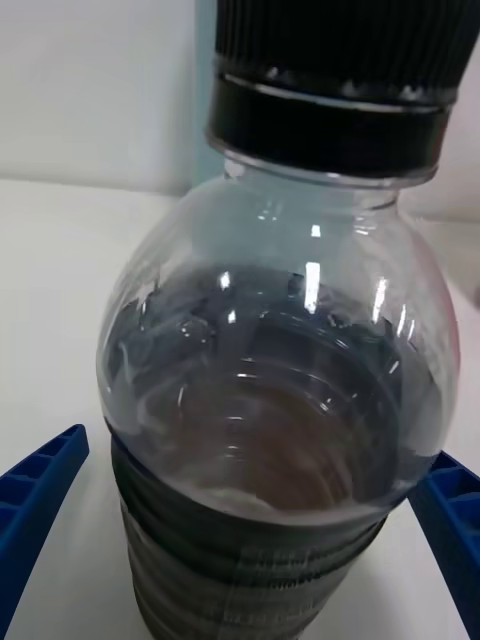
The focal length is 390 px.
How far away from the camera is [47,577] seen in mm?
146

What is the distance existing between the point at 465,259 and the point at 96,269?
1.185ft

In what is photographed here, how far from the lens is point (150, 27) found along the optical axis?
0.35 meters

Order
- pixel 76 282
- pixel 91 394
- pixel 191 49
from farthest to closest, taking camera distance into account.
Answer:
1. pixel 191 49
2. pixel 76 282
3. pixel 91 394

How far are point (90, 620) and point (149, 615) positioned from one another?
0.03 meters

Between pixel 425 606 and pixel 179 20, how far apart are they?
0.45 metres

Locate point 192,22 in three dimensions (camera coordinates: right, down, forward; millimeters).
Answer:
(-41, -270, 350)

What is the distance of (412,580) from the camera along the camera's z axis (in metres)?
0.16

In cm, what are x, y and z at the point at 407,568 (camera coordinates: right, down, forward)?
(7.1, 10.3, 16.3)

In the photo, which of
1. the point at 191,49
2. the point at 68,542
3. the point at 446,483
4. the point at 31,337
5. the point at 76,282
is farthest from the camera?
the point at 191,49

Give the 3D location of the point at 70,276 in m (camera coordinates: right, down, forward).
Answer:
(-0.130, -0.035, 0.304)

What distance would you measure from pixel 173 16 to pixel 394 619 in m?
0.45

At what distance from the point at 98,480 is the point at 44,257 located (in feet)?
0.69

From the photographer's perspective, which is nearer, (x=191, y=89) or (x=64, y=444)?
(x=64, y=444)

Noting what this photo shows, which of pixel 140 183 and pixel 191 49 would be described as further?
pixel 140 183

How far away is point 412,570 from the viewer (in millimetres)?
162

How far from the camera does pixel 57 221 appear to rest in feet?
1.22

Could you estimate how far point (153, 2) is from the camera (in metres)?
0.34

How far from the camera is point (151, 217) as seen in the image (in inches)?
15.66

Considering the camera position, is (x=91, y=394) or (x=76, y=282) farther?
(x=76, y=282)

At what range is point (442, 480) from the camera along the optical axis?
11.3cm

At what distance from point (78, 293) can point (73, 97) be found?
0.23 meters

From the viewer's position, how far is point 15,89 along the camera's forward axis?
376 mm
